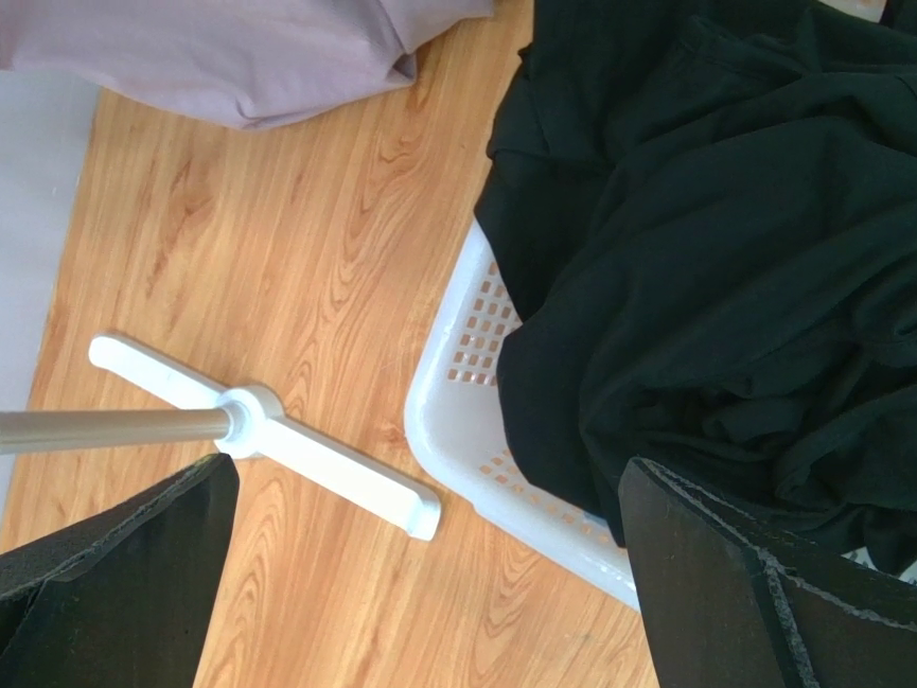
- In standard image coordinates, is the x value of the pink cloth at (x=235, y=62) less than half the image width?
= yes
- If we cropped this photo down to only its left half, would the black garment at (x=748, y=215) still be in it?
= no
- Which side edge of the frame is the pink cloth at (x=235, y=62) farthest from: left or right?
= right
